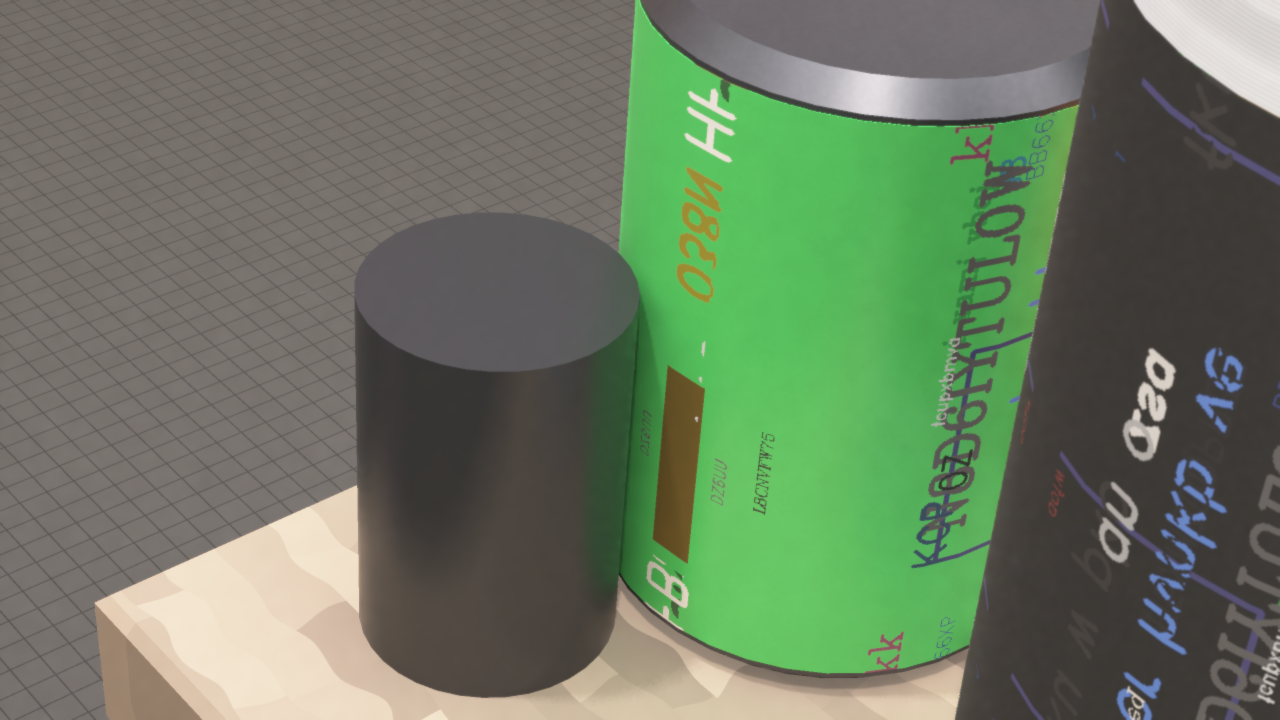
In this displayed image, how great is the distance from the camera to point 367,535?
0.345 m

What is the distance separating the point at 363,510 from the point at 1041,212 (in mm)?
114

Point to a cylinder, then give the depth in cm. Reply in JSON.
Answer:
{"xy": [492, 449], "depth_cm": 32.1}

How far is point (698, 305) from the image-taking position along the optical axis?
32.4 centimetres

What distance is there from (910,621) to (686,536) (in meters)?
0.038

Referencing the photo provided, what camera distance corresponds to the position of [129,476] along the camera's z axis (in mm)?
1688

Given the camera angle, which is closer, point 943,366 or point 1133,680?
point 1133,680

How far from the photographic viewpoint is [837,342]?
31.5 centimetres

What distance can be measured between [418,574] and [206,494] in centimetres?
137.2

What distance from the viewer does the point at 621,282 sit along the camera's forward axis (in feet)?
1.094

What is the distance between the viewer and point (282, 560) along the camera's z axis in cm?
37.4

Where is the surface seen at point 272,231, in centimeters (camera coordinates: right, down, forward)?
(-32.9, -11.5, 197.9)

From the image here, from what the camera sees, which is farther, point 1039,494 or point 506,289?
point 506,289

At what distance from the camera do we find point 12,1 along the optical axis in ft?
7.564

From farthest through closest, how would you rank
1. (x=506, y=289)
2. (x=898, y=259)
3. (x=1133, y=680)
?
(x=506, y=289), (x=898, y=259), (x=1133, y=680)

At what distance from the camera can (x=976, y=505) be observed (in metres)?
0.340

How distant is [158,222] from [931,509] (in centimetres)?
171.8

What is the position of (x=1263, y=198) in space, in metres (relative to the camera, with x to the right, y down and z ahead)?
(0.057, -0.015, 0.202)
